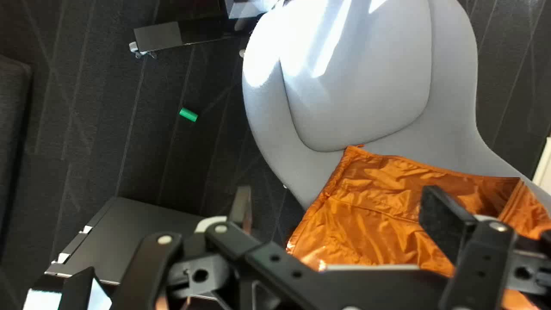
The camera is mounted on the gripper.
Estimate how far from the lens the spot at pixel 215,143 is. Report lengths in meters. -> 0.912 meters
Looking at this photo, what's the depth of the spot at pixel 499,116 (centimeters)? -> 87.6 centimeters
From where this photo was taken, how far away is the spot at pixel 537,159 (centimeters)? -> 92.6 centimeters
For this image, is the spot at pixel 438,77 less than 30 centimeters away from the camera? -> no
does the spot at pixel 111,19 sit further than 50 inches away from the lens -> no
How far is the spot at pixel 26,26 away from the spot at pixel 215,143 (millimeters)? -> 537 millimeters
